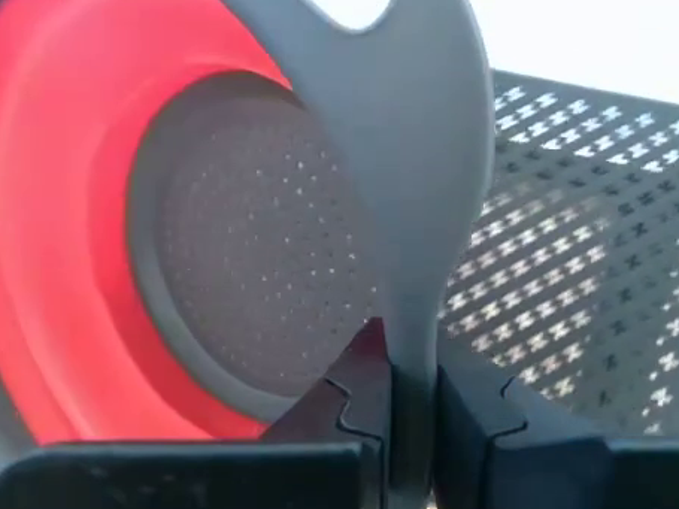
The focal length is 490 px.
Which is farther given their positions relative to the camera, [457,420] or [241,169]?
[241,169]

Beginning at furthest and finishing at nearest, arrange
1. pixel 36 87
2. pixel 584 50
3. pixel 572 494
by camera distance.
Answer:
pixel 584 50 → pixel 36 87 → pixel 572 494

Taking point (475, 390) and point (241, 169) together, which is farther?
point (241, 169)

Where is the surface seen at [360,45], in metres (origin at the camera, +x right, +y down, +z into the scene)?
(0.003, -0.032, 0.074)

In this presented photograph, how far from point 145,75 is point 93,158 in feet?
0.11

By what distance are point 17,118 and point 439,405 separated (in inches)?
5.74

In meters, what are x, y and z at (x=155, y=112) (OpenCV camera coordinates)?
(-0.056, -0.044, 0.151)

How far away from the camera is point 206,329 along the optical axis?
164mm

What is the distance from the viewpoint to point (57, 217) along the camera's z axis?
0.16 metres

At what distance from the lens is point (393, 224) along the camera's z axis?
0.254 feet

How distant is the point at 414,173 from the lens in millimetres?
75

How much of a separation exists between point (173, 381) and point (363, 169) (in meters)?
0.12

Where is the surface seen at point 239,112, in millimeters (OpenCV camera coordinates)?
(-29, -42, 143)

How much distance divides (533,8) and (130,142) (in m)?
0.38

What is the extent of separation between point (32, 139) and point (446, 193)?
136mm

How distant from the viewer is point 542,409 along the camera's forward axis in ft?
0.21

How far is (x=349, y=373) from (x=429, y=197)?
30 mm

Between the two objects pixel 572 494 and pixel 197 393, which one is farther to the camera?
pixel 197 393

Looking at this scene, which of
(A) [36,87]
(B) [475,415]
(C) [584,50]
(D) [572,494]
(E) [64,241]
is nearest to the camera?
(D) [572,494]

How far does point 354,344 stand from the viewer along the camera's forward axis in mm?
89

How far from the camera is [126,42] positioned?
0.13 meters

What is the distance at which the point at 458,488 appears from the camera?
0.07m

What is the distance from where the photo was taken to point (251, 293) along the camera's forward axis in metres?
0.15
